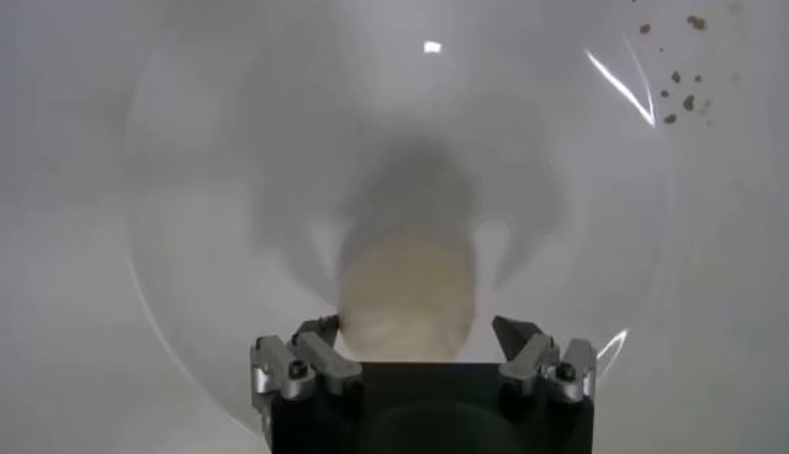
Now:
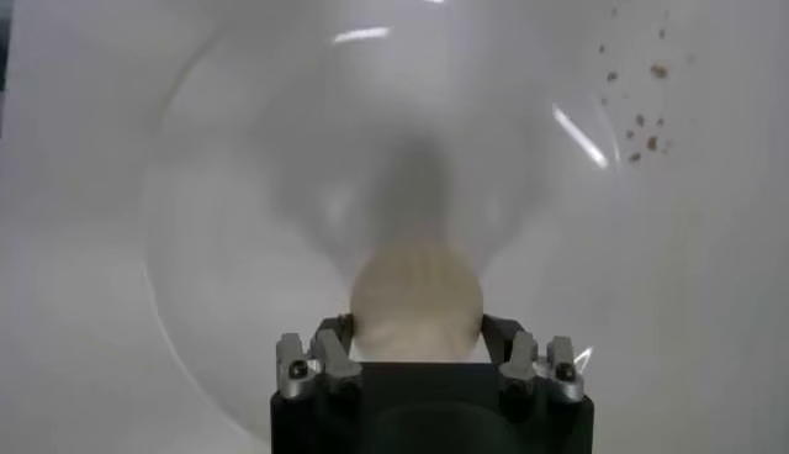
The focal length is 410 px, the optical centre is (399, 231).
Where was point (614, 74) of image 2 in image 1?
[647, 26]
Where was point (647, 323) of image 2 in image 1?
[684, 302]
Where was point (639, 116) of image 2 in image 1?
[675, 73]
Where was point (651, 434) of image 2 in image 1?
[687, 423]
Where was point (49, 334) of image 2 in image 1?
[21, 323]
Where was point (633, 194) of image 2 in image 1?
[668, 160]
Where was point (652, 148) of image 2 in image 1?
[689, 109]
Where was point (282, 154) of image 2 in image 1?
[280, 117]
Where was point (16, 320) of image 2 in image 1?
out of view
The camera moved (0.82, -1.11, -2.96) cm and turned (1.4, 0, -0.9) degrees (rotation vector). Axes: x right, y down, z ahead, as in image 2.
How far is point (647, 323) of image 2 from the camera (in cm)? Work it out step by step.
Same point in image 1: (684, 302)
Lens distortion: small
Without the rotation = (684, 302) rotated by (-1.4, 0, 0.9) degrees = (684, 317)
Parallax in x = 684 - 647 = 37 px
Pixels from centre = 684 - 399 = 285 px
Depth = (focal length * move right - pixels from centre * move ahead) / parallax = (410 * 0.82 - 285 * (-2.96)) / 37 = (336.2 - (-843.6)) / 37 = 1179.8 / 37 = 31.9 cm
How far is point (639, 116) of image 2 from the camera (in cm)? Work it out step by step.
Same point in image 1: (675, 73)
Lens distortion: small
Without the rotation = (675, 73) rotated by (-1.4, 0, 0.9) degrees = (675, 89)
Parallax in x = 675 - 639 = 36 px
Pixels from centre = 675 - 399 = 276 px
Depth = (focal length * move right - pixels from centre * move ahead) / parallax = (410 * 0.82 - 276 * (-2.96)) / 36 = (336.2 - (-816.96)) / 36 = 1153.16 / 36 = 32.0 cm
